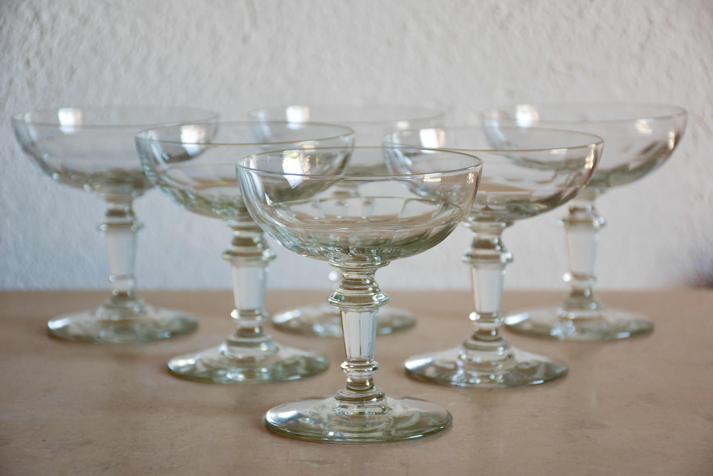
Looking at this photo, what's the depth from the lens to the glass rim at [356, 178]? Around 46.5cm.
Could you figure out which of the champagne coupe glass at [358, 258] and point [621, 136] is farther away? Point [621, 136] is the more distant one.
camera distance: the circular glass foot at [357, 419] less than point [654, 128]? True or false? True.
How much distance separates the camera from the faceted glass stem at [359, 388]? Its depth is about 51.8cm.
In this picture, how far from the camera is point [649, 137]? Somewhere near 67.2cm.
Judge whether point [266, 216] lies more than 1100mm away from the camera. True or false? False.
